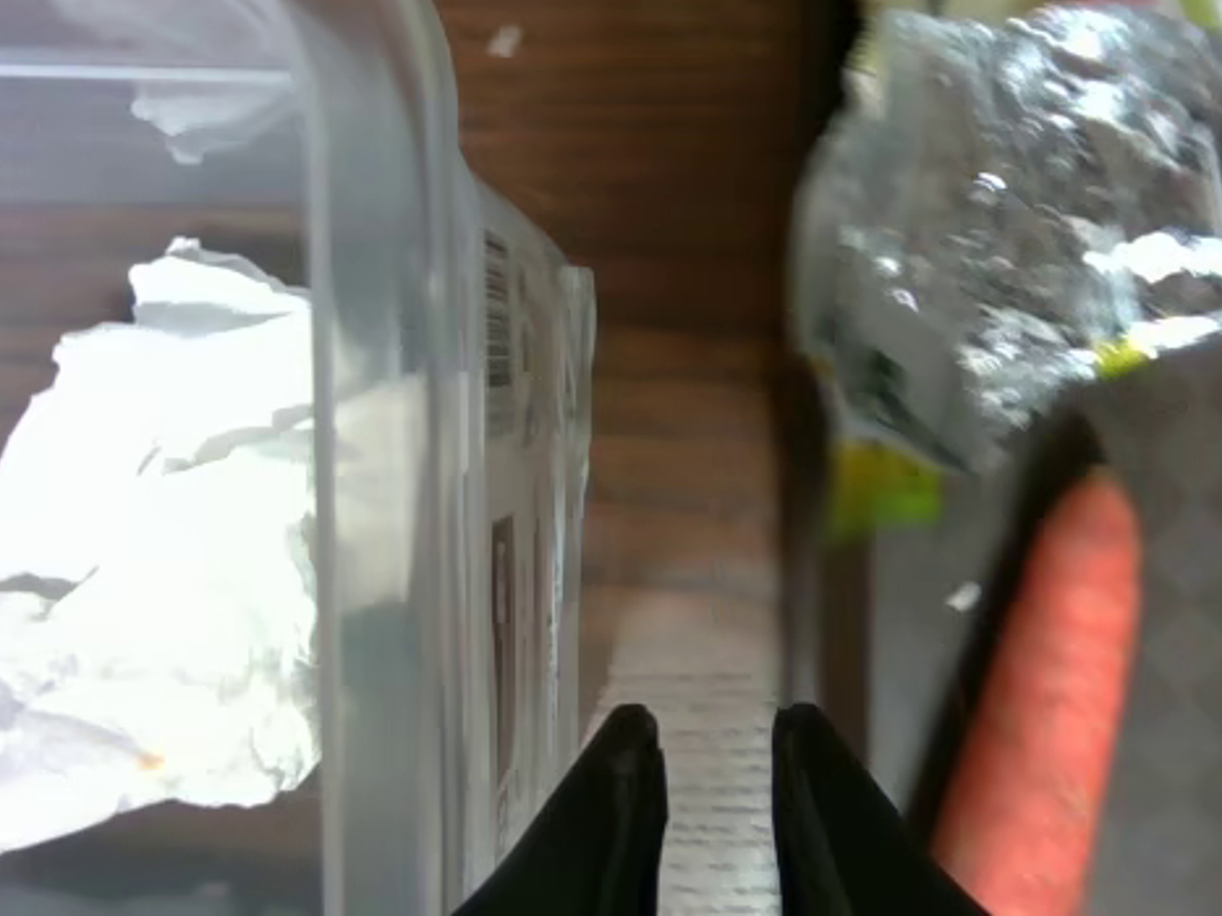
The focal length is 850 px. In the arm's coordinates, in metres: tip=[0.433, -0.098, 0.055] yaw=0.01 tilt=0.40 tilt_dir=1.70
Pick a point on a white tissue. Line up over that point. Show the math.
White tissue: pixel (100, 681)
Spot straight below the gripper: (725, 613)
Gap right in the image ≈ -0.108 m
Gap up in the image ≈ -0.011 m
Image right, in the arm's axes = (cos(yaw), sin(yaw)) = (cos(0.01), sin(0.01)) = (1.000, 0.010)
Image up, in the arm's axes = (-sin(yaw), cos(yaw)) = (-0.010, 1.000)
Move = gap right * image right + gap up * image up = -0.108 * (1.000, 0.010) + (-0.011) * (-0.010, 1.000) = (-0.108, -0.012) m
Goal = tip + move = (0.433, -0.098) + (-0.108, -0.012) = (0.325, -0.110) m
Distance to move = sqrt((-0.108)^2 + (-0.012)^2) = 0.109 m
Lined up to begin with (within 0.02 m)? 0.109 >= 0.02, so no
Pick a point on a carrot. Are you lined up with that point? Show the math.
Carrot: pixel (1027, 789)
Spot straight below the gripper: (725, 613)
Gap right in the image ≈ 0.049 m
Gap up in the image ≈ -0.021 m
Image right, in the arm's axes = (cos(yaw), sin(yaw)) = (cos(0.01), sin(0.01)) = (1.000, 0.010)
Image up, in the arm's axes = (-sin(yaw), cos(yaw)) = (-0.010, 1.000)
Move = gap right * image right + gap up * image up = 0.049 * (1.000, 0.010) + (-0.021) * (-0.010, 1.000) = (0.049, -0.021) m
Goal = tip + move = (0.433, -0.098) + (0.049, -0.021) = (0.482, -0.119) m
Distance to move = sqrt(0.049^2 + (-0.021)^2) = 0.053 m
Lined up (within 0.02 m)? 0.053 >= 0.02, so no
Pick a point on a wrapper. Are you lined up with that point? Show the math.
Wrapper: pixel (1019, 257)
Spot straight below the gripper: (725, 613)
Gap right in the image ≈ 0.042 m
Gap up in the image ≈ 0.060 m
Image right, in the arm's axes = (cos(yaw), sin(yaw)) = (cos(0.01), sin(0.01)) = (1.000, 0.010)
Image up, in the arm's axes = (-sin(yaw), cos(yaw)) = (-0.010, 1.000)
Move = gap right * image right + gap up * image up = 0.042 * (1.000, 0.010) + 0.060 * (-0.010, 1.000) = (0.041, 0.060) m
Goal = tip + move = (0.433, -0.098) + (0.041, 0.060) = (0.474, -0.038) m
Distance to move = sqrt(0.041^2 + 0.060^2) = 0.073 m
Lined up (within 0.02 m)? 0.073 >= 0.02, so no
